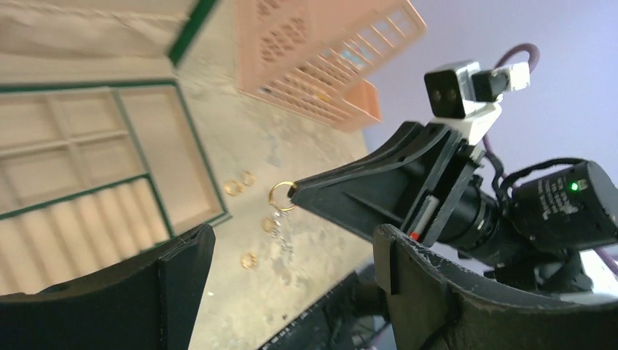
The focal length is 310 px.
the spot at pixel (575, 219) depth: 210 mm.
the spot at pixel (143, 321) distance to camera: 85 mm.
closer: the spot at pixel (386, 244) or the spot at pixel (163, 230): The spot at pixel (386, 244).
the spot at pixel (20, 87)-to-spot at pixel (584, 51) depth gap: 342 mm.
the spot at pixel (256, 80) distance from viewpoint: 474 mm.
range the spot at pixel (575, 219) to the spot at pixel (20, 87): 408 mm.
